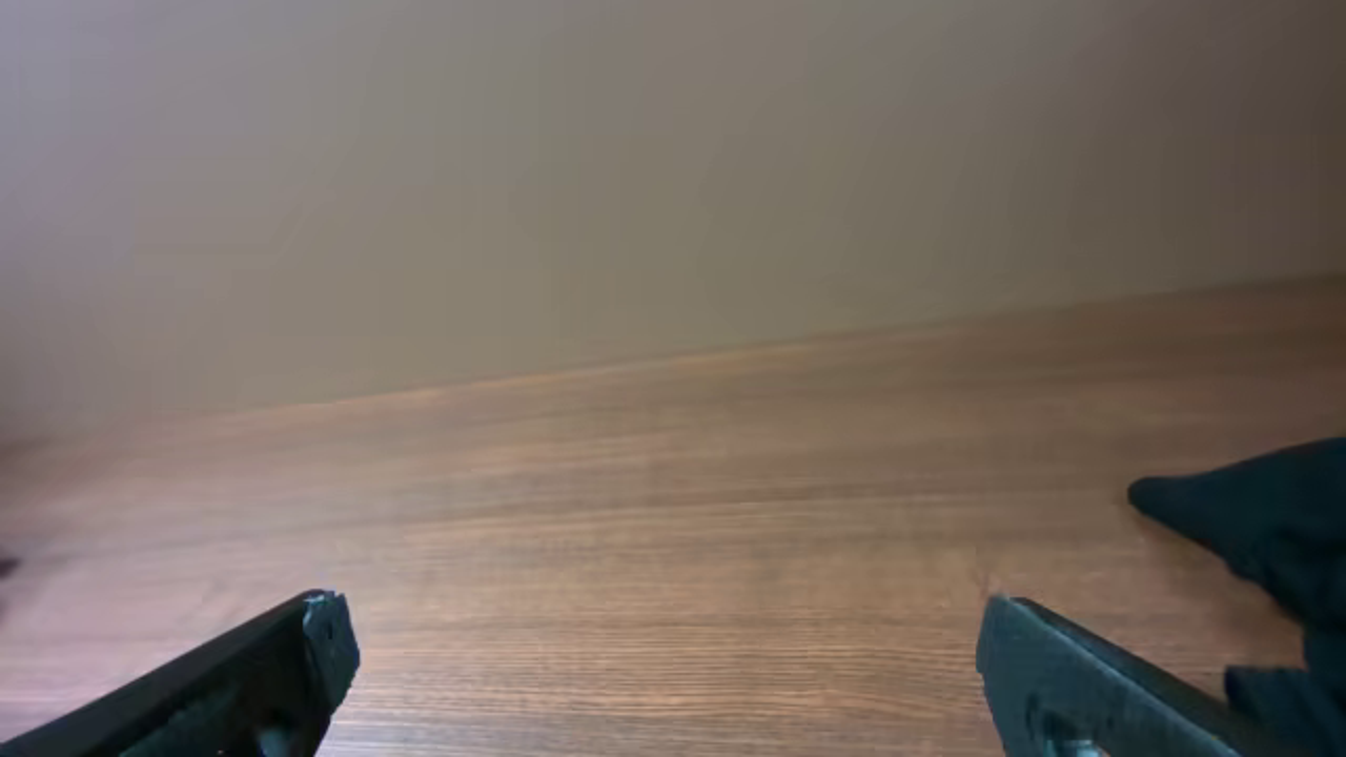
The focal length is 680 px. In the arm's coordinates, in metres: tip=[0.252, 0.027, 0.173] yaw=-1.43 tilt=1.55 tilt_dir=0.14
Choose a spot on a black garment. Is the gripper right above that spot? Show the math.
Black garment: pixel (1258, 507)
Going straight down, the gripper lands: below the image
Offset right in the image ≈ 0.247 m
Offset up in the image ≈ 0.190 m
Image right, in the arm's axes = (cos(yaw), sin(yaw)) = (cos(-1.43), sin(-1.43)) = (0.140, -0.990)
Image up, in the arm's axes = (-sin(yaw), cos(yaw)) = (0.990, 0.140)
Move = offset right × image right + offset up × image up = 0.247 × (0.140, -0.990) + 0.190 × (0.990, 0.140) = (0.223, -0.218) m
Goal = tip + move = (0.252, 0.027) + (0.223, -0.218) = (0.475, -0.191) m
Length of the move = √(0.223² + (-0.218)²) = 0.312 m
Lined up (within 0.02 m)? 0.312 ≥ 0.02, so no
